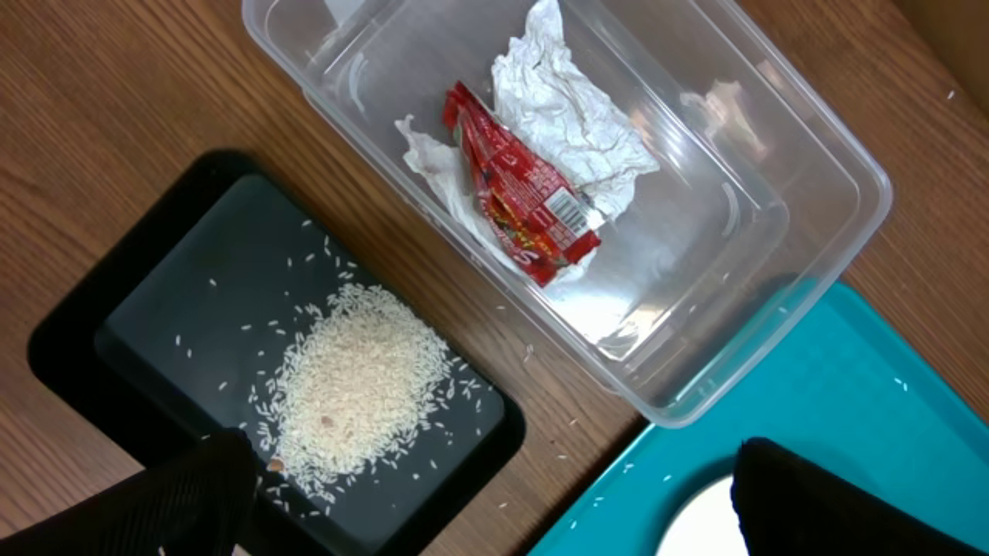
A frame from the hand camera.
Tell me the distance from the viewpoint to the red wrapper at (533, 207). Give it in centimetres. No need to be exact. Close to 32 centimetres.
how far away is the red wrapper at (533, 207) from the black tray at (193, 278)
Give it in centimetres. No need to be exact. My estimate is 24 centimetres.
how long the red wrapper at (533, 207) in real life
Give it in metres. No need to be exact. 0.13 metres.
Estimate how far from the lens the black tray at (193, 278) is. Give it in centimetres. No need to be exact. I'd estimate 34 centimetres.
